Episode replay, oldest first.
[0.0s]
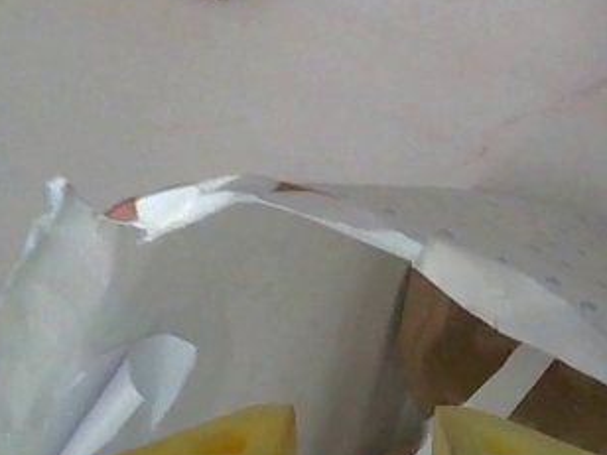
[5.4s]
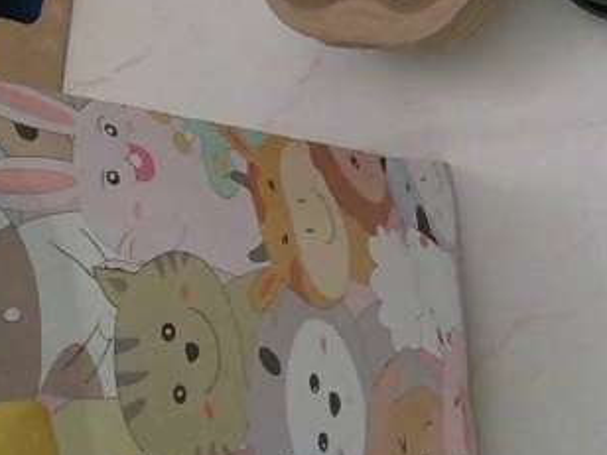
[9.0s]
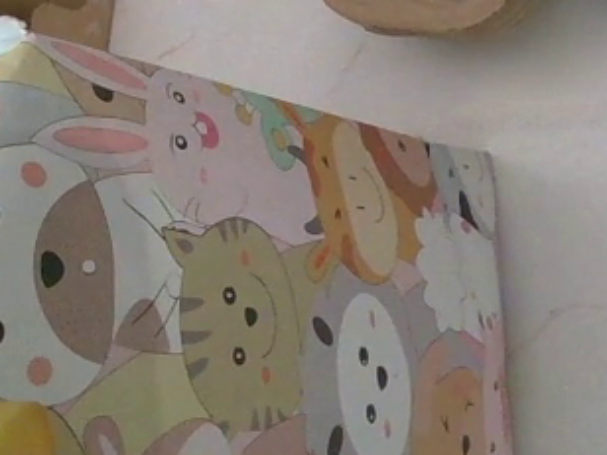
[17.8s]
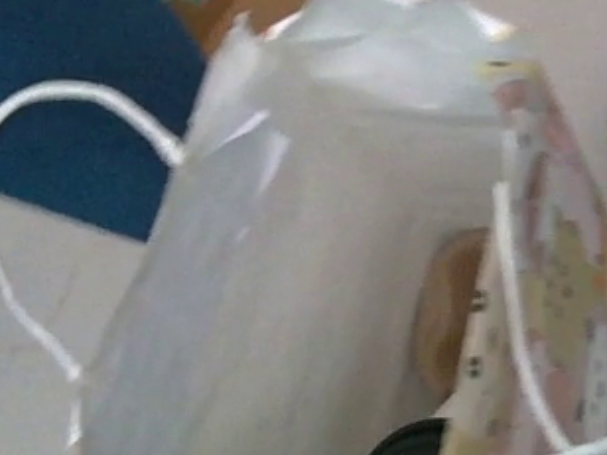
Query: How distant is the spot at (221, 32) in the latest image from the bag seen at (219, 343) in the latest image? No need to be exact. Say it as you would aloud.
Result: forty-seven centimetres
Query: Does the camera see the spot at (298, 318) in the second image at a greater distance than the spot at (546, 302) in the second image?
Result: no
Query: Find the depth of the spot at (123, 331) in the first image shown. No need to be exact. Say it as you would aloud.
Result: fourteen centimetres
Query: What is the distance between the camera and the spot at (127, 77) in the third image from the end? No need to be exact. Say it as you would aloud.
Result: forty-seven centimetres
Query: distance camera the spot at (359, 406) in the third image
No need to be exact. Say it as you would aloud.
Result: twenty-three centimetres
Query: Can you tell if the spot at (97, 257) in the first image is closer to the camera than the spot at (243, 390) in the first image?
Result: yes
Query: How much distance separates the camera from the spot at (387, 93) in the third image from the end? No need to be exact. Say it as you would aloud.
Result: thirty-seven centimetres
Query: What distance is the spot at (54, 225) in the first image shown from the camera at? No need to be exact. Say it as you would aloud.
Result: thirteen centimetres
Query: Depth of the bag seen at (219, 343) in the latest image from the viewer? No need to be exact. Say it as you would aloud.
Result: thirty centimetres
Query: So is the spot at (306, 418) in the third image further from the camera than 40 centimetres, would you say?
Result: no
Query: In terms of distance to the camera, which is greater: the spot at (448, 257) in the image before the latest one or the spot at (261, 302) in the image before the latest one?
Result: the spot at (448, 257) in the image before the latest one
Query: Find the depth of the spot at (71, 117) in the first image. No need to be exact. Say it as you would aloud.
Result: forty-six centimetres
